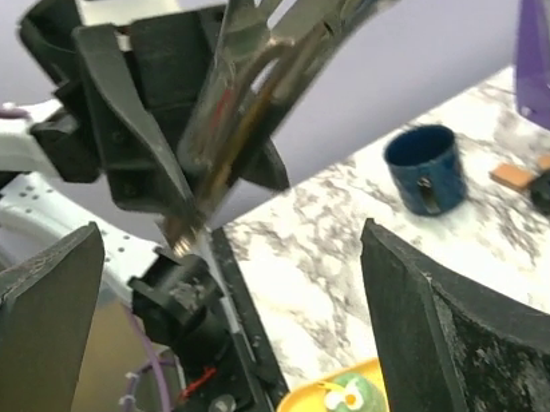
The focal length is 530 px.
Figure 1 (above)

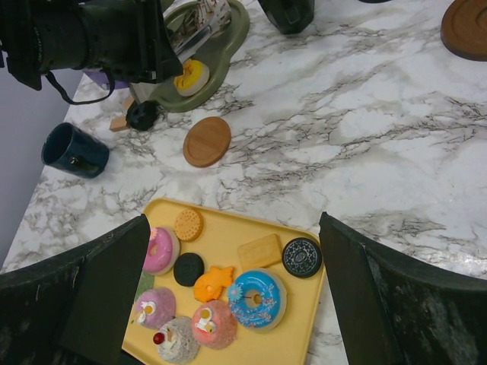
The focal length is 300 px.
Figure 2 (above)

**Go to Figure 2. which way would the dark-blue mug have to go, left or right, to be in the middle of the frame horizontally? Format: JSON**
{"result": "right"}

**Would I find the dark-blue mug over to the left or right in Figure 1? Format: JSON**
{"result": "right"}

